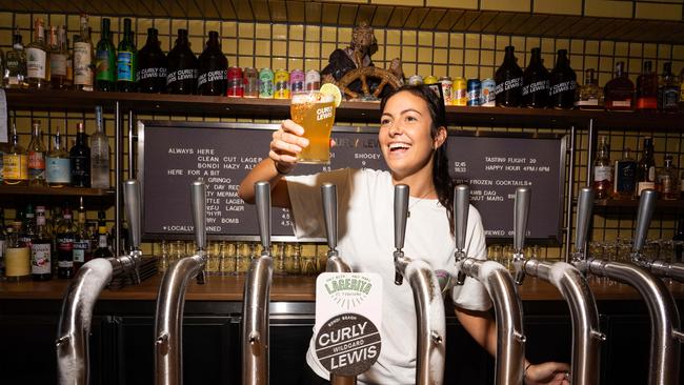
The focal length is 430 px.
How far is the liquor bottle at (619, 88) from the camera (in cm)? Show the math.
Edge pixels: (620, 61), (620, 110)
Physical span ≈ 25.7 cm
Apparent span = 110 − 61 = 49 px
Distance from the camera = focal length × physical span ÷ apparent span = 430 × 25.7 ÷ 49 = 225.5 cm
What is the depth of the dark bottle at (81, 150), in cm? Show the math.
Edge pixels: (79, 122), (80, 187)
Physical span ≈ 31.1 cm
Apparent span = √((80 − 79)² + (187 − 122)²) = 65 px
Distance from the camera = focal length × physical span ÷ apparent span = 430 × 31.1 ÷ 65 = 205.7 cm
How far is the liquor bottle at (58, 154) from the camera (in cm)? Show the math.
Edge pixels: (57, 128), (57, 187)
Physical span ≈ 27.5 cm
Apparent span = 187 − 128 = 59 px
Distance from the camera = focal length × physical span ÷ apparent span = 430 × 27.5 ÷ 59 = 200.4 cm
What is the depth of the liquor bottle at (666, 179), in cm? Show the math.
Edge pixels: (666, 153), (667, 199)
Physical span ≈ 24.6 cm
Apparent span = √((667 − 666)² + (199 − 153)²) = 46 px
Distance from the camera = focal length × physical span ÷ apparent span = 430 × 24.6 ÷ 46 = 230.0 cm
